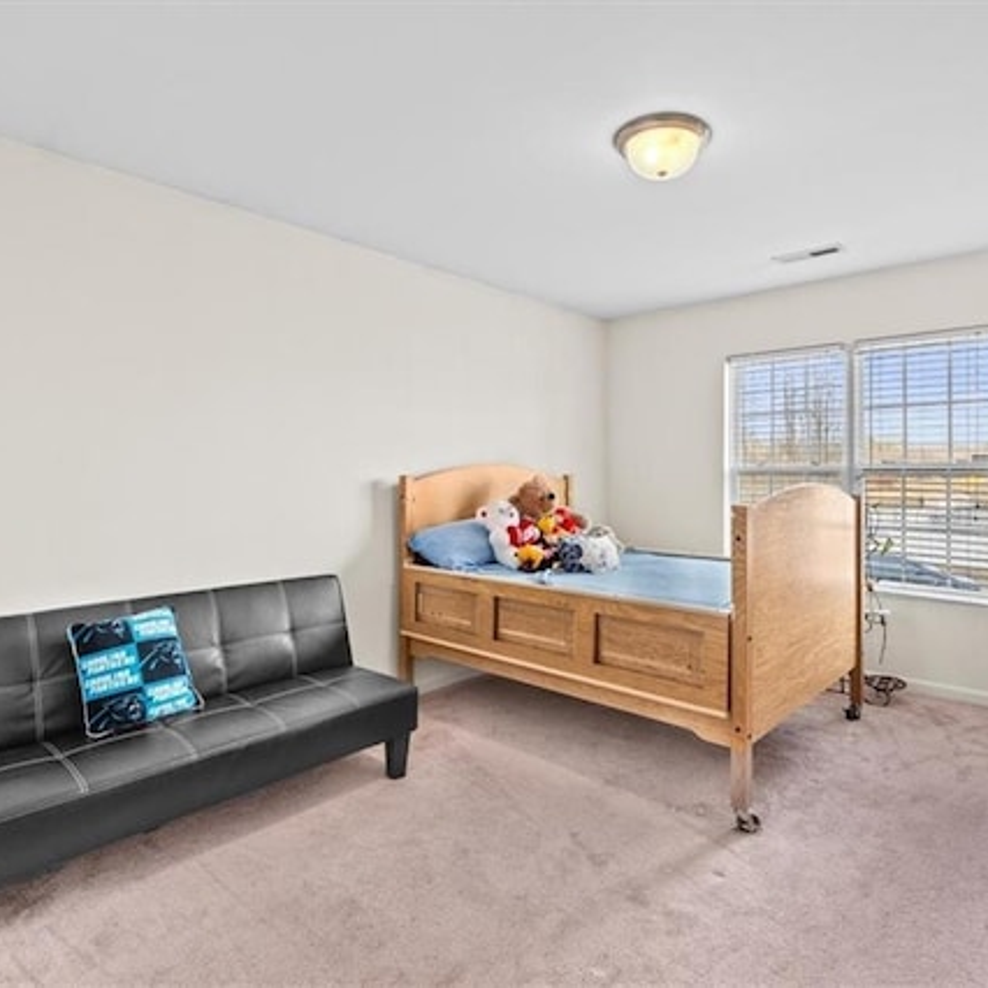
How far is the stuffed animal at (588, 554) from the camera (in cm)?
329.3
